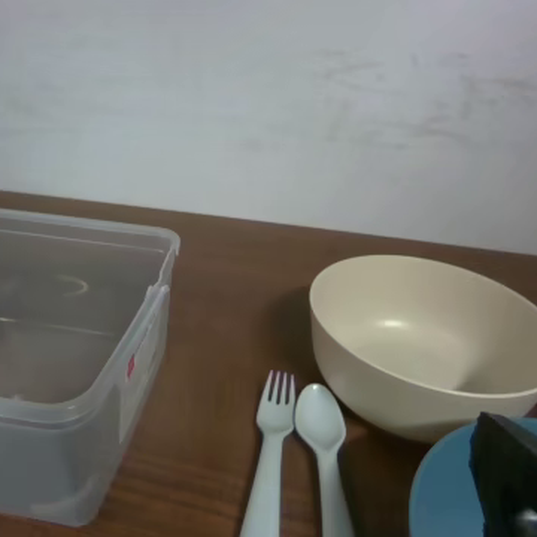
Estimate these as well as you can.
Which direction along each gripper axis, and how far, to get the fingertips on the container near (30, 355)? left: 14.4 centimetres, down: 14.8 centimetres, forward: 24.0 centimetres
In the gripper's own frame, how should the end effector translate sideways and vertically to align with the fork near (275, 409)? right: 4.1 centimetres, down: 15.4 centimetres
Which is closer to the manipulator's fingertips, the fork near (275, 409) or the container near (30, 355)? the fork
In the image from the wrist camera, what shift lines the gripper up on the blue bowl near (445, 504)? right: 10.9 centimetres, down: 12.5 centimetres
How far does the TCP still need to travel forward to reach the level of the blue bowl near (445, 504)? 8.9 centimetres
